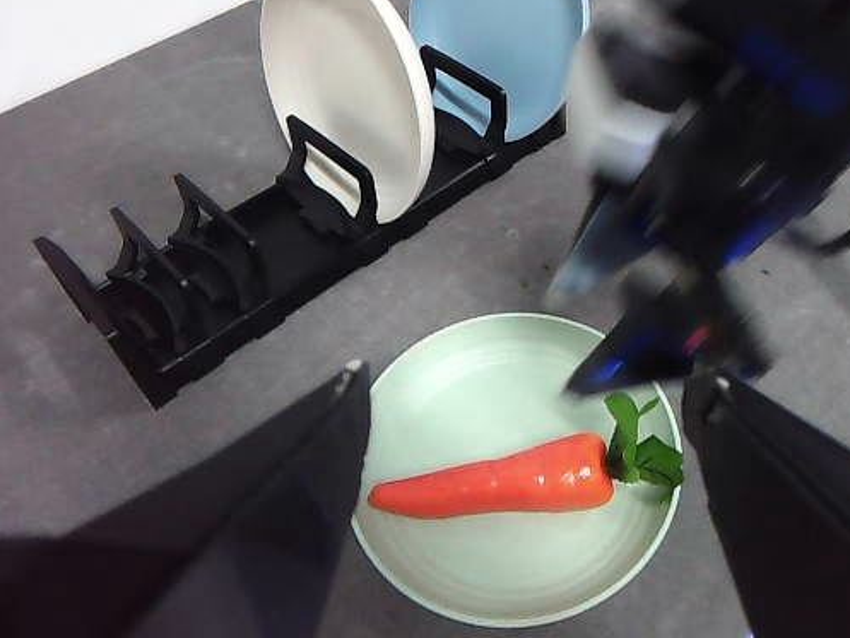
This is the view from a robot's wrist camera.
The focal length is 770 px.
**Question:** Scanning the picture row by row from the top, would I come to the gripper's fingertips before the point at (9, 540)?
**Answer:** yes

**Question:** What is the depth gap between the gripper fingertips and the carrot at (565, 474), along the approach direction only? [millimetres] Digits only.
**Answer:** 259

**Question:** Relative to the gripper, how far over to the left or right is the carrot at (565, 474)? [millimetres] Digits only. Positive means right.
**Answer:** 20

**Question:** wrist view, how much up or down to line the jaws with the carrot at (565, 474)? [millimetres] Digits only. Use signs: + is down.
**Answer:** 221

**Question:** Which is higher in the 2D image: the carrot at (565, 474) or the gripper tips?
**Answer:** the gripper tips

